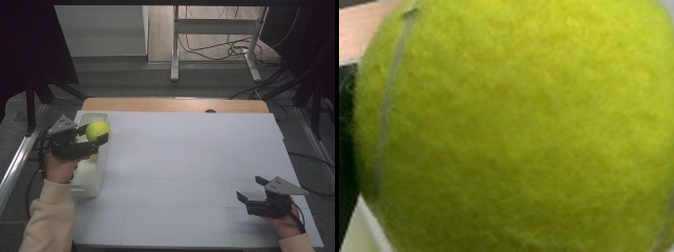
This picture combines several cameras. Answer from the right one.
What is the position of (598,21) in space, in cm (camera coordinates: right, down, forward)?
(1.2, -1.3, 6.4)

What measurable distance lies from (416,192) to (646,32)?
1.48 inches

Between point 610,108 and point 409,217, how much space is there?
3.1cm

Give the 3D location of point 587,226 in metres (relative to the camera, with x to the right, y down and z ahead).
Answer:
(0.010, 0.013, 0.062)

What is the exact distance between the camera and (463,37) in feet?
0.204

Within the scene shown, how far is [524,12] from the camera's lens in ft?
0.205

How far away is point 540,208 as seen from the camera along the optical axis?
6.1 centimetres

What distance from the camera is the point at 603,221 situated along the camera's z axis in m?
0.062

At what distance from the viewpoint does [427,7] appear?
6.7 centimetres

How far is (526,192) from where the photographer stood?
0.060m

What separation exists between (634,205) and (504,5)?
0.101 feet

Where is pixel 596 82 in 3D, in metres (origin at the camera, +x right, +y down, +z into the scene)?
(0.011, -0.005, 0.061)

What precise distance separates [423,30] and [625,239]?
3.9cm

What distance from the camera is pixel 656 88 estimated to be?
64 millimetres

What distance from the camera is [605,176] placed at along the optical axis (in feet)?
0.199

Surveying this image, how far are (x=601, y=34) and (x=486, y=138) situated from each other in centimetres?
2.0

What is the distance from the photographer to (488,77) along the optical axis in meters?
0.060
